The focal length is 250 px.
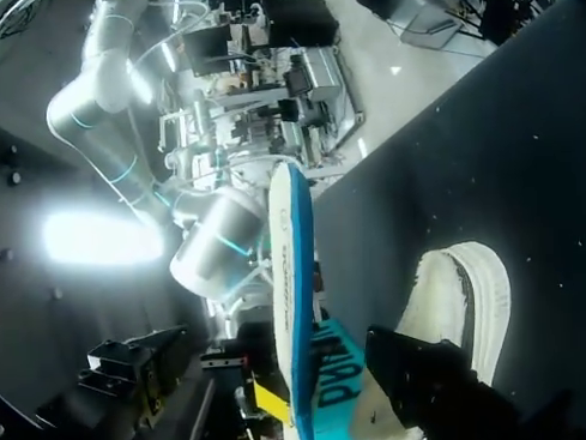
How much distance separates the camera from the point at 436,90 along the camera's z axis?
849 mm

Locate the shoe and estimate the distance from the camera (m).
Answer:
(464, 299), 0.135 m

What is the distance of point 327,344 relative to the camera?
0.733 ft

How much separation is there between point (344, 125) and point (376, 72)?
51.0 cm

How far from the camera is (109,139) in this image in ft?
1.34

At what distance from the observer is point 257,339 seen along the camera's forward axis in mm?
219

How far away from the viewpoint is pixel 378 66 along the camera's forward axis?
1181 millimetres

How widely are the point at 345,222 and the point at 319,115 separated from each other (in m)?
1.73

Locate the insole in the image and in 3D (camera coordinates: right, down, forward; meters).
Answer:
(290, 330), at (0.000, 0.051, 0.110)

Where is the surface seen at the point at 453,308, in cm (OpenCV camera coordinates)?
(11.3, 5.8, 14.3)

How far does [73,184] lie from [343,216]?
3.33 metres

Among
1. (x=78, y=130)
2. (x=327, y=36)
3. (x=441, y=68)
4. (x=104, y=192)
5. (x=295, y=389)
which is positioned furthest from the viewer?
(x=104, y=192)

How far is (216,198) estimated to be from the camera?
0.38 m

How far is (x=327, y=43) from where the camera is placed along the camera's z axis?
5.117 ft

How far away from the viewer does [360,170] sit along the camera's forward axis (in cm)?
36.2

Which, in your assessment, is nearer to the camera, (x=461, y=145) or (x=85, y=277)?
(x=461, y=145)

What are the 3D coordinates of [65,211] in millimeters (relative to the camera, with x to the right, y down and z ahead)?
(-2592, -160, 2040)

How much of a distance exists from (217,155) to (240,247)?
169.3cm

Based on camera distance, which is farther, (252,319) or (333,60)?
(333,60)
